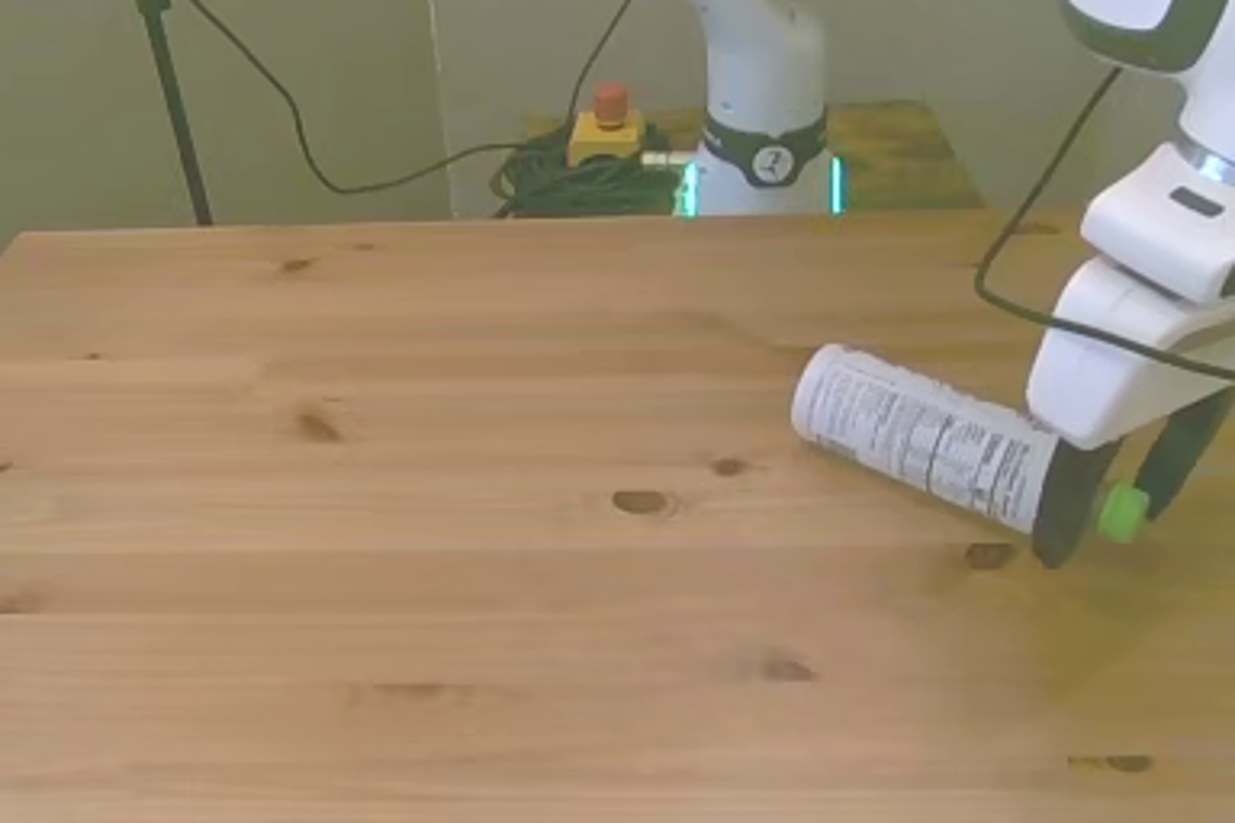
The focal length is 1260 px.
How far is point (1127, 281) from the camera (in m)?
0.524
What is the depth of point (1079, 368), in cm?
53.3
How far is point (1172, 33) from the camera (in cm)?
53.1
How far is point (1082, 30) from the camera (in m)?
0.576
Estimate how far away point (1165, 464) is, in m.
0.661
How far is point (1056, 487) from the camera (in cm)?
60.6
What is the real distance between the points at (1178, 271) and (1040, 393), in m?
0.080
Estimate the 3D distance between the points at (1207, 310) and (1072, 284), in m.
0.053
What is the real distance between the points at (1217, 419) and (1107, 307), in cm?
17.0
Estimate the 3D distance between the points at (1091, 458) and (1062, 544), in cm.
5.8
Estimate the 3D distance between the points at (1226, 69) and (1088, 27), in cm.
6.6
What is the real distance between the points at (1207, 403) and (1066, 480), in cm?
9.9
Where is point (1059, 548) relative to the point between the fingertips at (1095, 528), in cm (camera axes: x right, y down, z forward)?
-3.3, 0.3, -3.9
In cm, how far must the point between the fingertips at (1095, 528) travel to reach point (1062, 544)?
5.3
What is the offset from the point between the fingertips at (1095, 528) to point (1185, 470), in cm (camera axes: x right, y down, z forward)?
4.6, -3.0, -0.1
